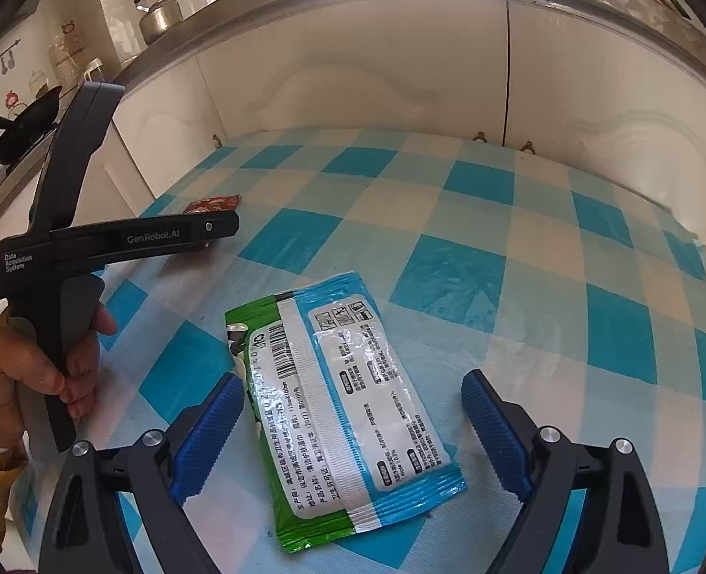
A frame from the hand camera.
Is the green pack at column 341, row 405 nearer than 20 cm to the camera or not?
Yes

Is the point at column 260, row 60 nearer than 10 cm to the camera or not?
No

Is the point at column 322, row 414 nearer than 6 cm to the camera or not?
No

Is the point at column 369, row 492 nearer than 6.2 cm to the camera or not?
No

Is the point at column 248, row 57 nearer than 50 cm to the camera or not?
Yes

